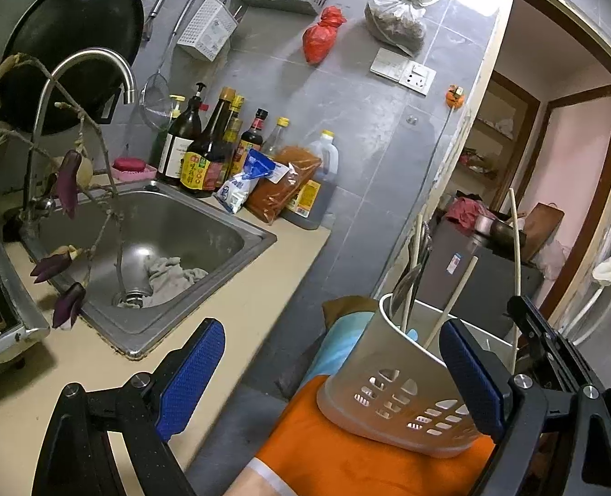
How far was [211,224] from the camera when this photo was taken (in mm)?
573

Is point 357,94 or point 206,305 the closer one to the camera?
point 206,305

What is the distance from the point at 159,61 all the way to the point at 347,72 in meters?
0.502

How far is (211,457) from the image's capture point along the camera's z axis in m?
0.705

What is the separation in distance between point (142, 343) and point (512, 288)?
4.678 ft

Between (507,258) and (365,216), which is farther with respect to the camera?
(507,258)

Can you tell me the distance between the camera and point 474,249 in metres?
1.061

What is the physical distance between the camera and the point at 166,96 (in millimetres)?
596

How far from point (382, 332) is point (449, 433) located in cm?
13.2

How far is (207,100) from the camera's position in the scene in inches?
30.27

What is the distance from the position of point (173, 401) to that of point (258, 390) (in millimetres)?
1144

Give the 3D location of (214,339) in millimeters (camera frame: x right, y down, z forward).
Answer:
(-38, 38, 108)

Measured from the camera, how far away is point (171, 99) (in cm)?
61.0

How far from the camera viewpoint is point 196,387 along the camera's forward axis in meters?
0.089

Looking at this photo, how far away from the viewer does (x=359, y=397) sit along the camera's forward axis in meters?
0.209

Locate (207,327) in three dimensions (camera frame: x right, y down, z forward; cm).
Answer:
(-4.0, 3.2, 10.6)

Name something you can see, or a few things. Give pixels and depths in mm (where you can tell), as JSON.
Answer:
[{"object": "tap", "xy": [93, 54]}, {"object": "pale perforated utensil holder", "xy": [396, 374], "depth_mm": 185}, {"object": "steel sink", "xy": [168, 229], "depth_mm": 589}, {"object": "beige counter", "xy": [246, 297], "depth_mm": 365}, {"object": "orange cloth", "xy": [373, 466], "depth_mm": 188}]
